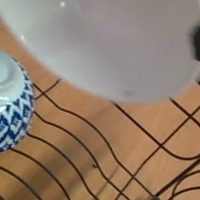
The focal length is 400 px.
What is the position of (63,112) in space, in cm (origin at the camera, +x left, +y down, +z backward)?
(4.3, 1.4, -46.9)

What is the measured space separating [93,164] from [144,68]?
26.1cm

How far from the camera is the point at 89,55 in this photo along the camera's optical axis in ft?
0.704

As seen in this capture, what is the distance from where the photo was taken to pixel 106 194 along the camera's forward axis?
16.70 inches

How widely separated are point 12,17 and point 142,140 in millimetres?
324

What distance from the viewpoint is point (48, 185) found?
39.7cm

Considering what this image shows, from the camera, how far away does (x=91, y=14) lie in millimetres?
206

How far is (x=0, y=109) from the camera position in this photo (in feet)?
1.131

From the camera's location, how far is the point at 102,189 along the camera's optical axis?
0.425 metres

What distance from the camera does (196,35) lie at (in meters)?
0.151

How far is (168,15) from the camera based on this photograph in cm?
17.1

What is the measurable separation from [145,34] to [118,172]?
0.285 metres

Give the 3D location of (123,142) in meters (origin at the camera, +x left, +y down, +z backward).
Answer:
(-0.028, 0.051, -0.484)

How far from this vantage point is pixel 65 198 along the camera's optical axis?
398mm

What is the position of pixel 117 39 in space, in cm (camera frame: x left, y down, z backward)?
(-0.9, -3.1, -20.4)
